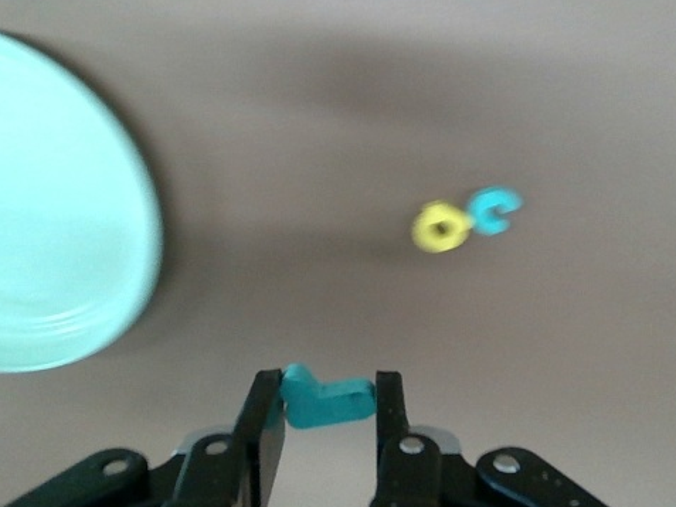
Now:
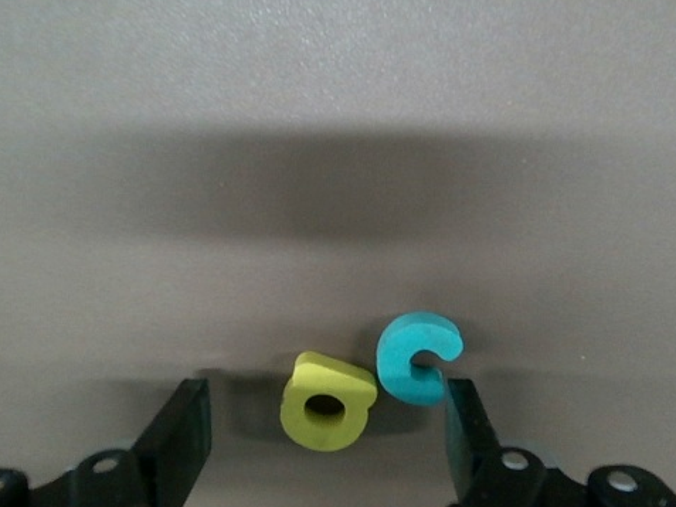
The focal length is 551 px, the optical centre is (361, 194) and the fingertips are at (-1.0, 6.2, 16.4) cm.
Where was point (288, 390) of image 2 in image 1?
[417, 220]
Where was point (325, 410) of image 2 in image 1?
[439, 231]
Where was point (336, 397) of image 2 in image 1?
[448, 223]
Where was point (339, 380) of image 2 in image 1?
[450, 215]
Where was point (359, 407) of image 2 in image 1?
[462, 228]
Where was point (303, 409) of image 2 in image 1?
[426, 230]
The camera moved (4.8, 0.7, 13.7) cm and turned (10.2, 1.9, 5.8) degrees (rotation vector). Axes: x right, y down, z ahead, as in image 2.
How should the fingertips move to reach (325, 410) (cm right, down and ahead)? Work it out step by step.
Same point in image 1: (439, 231)
Lens distortion: small
Without the rotation = (439, 231) rotated by (-10.2, -1.9, -5.8) degrees = (431, 324)
Parallax in x = 431 − 325 = 106 px
Pixels from centre = 431 − 361 = 70 px
Depth = (focal length × move right − pixels from centre × move ahead) ÷ parallax = (551 × 4.8 − 70 × 13.7) ÷ 106 = (2644.8 − 959) ÷ 106 = 1685.8 ÷ 106 = 15.9 cm
Right of the camera = (x − centre x) × depth ÷ focal length = (325 − 361) × 15.9 ÷ 551 = -1.0 cm
Down from the camera = (y − centre y) × depth ÷ focal length = (410 − 194) × 15.9 ÷ 551 = 6.2 cm
Offset = (right, down, depth) − fingertips = (-1.0, 6.2, 15.9) − (-1.0, 6.2, 16.4) = (0.0, 0.0, -0.5) cm
Between the fingers? yes
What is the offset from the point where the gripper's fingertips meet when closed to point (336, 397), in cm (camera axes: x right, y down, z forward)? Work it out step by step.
Same point in image 1: (448, 223)
Lens distortion: small
Without the rotation = (448, 223) rotated by (-10.2, -1.9, -5.8) degrees = (439, 314)
Parallax in x = 439 − 336 = 103 px
Pixels from centre = 439 − 361 = 78 px
Depth = (focal length × move right − pixels from centre × move ahead) ÷ parallax = (551 × 4.8 − 78 × 13.7) ÷ 103 = (2644.8 − 1068.6) ÷ 103 = 1576.2 ÷ 103 = 15.3 cm
Right of the camera = (x − centre x) × depth ÷ focal length = (336 − 361) × 15.3 ÷ 551 = -0.7 cm
Down from the camera = (y − centre y) × depth ÷ focal length = (397 − 194) × 15.3 ÷ 551 = 5.6 cm
Offset = (right, down, depth) − fingertips = (-0.7, 5.6, 15.3) − (-1.0, 6.2, 16.4) = (0.3, -0.6, -1.1) cm
Between the fingers? yes
